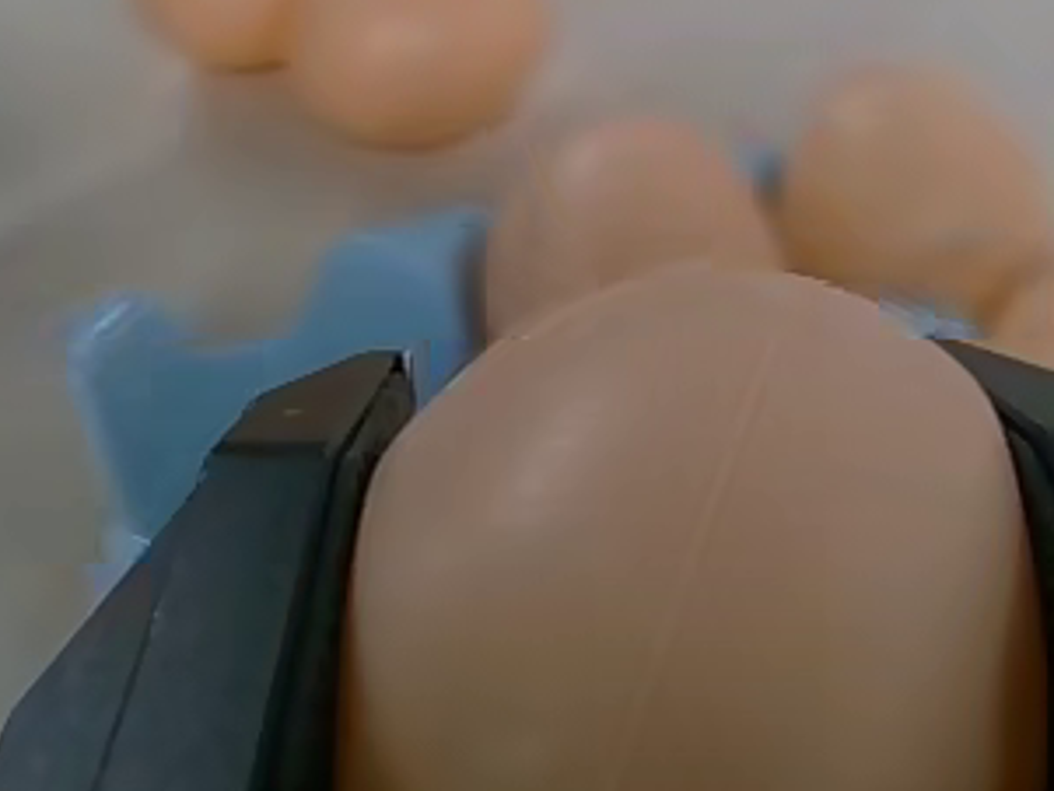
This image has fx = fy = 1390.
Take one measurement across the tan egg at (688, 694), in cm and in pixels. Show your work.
Physical size ≈ 3.4 cm
Edges: (344, 694), (1041, 694)
Size in the image = 1041 - 344 = 697 px
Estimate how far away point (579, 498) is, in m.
0.07
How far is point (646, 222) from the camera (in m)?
0.18
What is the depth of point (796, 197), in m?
0.21
